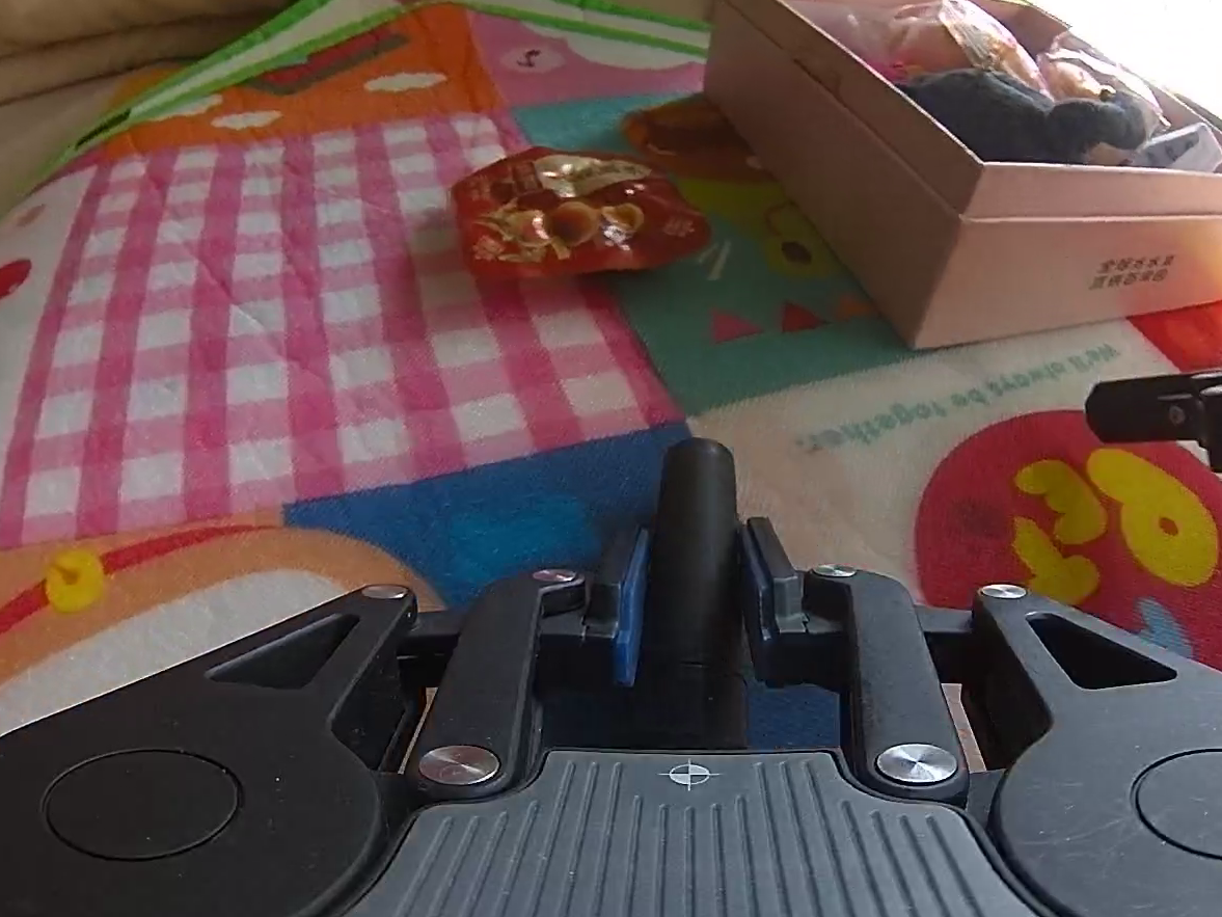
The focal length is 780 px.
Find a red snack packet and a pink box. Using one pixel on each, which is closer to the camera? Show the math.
Red snack packet: pixel (542, 211), depth ≈ 24.5 cm
Pink box: pixel (963, 248), depth ≈ 21.5 cm
Depths: 21.5 < 24.5
Answer: pink box
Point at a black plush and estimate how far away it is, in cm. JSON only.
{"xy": [1009, 123], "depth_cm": 24.0}
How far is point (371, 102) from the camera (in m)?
0.327
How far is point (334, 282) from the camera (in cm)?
22.9
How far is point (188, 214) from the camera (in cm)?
24.1
